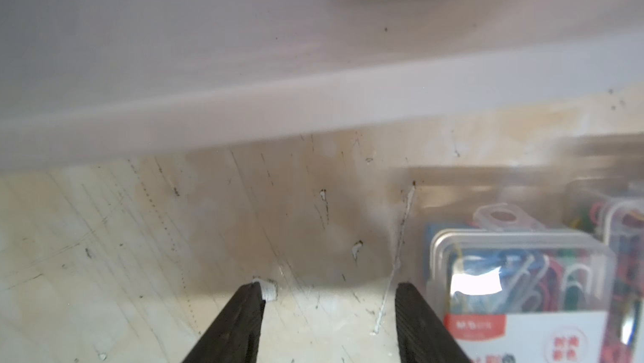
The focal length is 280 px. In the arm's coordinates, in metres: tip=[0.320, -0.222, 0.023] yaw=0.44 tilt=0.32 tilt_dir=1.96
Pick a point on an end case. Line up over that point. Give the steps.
End case: pixel (520, 292)
Where the gripper would land: (322, 280)
Error right in the image ≈ 0.057 m
Error up in the image ≈ 0.012 m, ignoring height (the point only appears below the landing spot because of the viewpoint)
Image right, in the arm's axes = (cos(yaw), sin(yaw)) = (cos(0.44), sin(0.44)) = (0.905, 0.426)
Image up, in the arm's axes = (-sin(yaw), cos(yaw)) = (-0.426, 0.905)
Move = error right × image right + error up × image up = 0.057 × (0.905, 0.426) + 0.012 × (-0.426, 0.905) = (0.046, 0.035) m
New position = tip + move = (0.320, -0.222) + (0.046, 0.035) = (0.366, -0.187) m
Length of the move = √(0.046² + 0.035²) = 0.058 m
Lined up before moving (within 0.02 m)? 0.058 ≥ 0.02, so no
